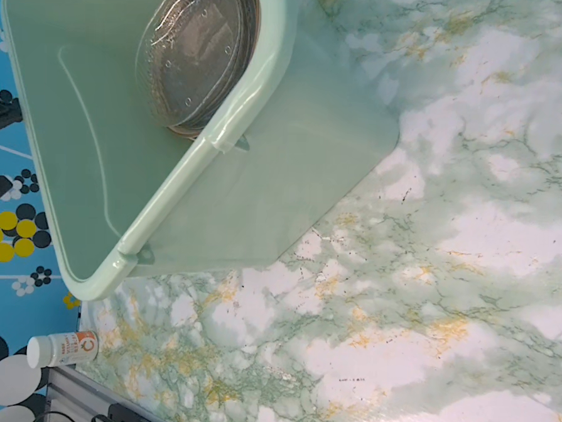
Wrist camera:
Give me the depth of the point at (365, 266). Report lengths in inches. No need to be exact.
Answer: 15 inches
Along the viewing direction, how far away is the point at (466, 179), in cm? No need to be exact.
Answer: 33 centimetres
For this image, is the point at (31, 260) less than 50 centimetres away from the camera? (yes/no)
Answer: No
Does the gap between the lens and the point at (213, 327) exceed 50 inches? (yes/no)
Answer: No
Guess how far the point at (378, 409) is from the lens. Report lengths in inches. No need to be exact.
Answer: 13 inches
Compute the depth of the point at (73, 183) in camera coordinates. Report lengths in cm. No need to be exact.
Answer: 40 centimetres
